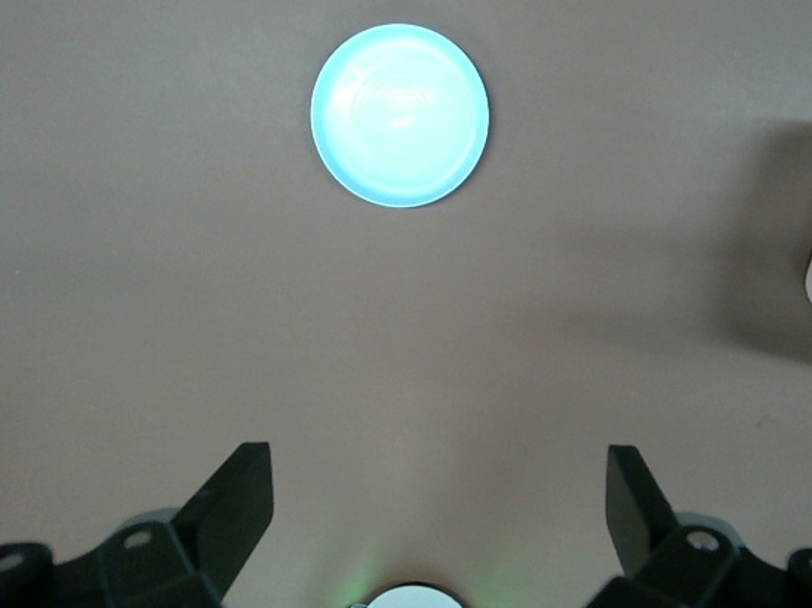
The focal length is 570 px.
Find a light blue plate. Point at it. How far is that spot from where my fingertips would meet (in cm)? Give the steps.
Where the fingertips would meet: at (438, 477), depth: about 16.4 cm
Light blue plate: at (400, 109), depth: about 59.3 cm
Forward = object depth - fingertip depth = 59.3 - 16.4 = 42.9 cm
Right of the fingertips: about -6.7 cm
Down from the fingertips: about -22.1 cm
Distance = sqrt(forward^2 + right^2 + down^2) = sqrt(42.9^2 + (-6.7)^2 + (-22.1)^2) = 48.7 cm
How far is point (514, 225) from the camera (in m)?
0.62
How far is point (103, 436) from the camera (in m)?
0.69
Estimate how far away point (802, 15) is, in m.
0.57
